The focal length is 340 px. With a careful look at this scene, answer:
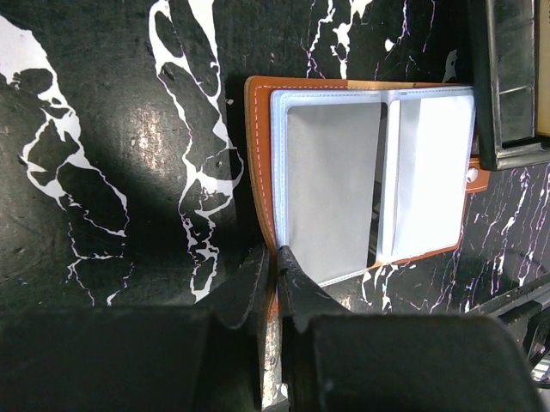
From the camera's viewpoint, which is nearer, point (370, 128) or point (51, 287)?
point (51, 287)

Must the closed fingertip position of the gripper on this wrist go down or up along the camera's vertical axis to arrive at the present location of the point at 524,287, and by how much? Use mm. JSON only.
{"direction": "down", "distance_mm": 66}

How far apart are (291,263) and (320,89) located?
0.073m

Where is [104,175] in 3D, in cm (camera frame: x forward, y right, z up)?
(11.4, -5.9, 1.1)

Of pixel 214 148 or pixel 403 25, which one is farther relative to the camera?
pixel 403 25

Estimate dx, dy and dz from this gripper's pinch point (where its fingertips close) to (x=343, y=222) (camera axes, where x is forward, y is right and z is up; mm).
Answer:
(13, 34, 13)

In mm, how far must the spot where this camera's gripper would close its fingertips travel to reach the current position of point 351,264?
48

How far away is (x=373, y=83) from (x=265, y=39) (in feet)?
0.188

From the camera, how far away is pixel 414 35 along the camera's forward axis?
0.175 m

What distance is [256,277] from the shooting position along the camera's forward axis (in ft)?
0.355

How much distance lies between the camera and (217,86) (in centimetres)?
12.6

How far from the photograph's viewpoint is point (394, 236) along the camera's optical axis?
18.3 cm

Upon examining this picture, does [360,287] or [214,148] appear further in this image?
[360,287]

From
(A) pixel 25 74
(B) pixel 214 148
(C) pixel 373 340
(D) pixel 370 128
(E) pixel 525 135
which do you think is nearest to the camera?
(C) pixel 373 340

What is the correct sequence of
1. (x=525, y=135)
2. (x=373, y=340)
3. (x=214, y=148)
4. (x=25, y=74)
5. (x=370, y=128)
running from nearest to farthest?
(x=373, y=340) < (x=25, y=74) < (x=214, y=148) < (x=370, y=128) < (x=525, y=135)

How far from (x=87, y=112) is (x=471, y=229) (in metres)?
0.268

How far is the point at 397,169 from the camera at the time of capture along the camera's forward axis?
169mm

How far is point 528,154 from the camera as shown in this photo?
19.3 centimetres

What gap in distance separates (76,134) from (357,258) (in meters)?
0.135

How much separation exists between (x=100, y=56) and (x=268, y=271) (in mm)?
97

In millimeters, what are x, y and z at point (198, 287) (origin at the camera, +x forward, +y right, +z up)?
(144, -33, -34)

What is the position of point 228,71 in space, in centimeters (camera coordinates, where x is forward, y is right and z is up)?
(12.7, -1.8, 5.2)

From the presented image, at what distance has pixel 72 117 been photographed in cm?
10.4

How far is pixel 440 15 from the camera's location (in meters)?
0.181

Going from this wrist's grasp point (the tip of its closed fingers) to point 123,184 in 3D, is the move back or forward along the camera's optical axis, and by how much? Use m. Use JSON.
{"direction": "back", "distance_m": 0.032}

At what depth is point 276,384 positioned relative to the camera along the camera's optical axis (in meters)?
0.186

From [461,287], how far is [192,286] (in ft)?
0.769
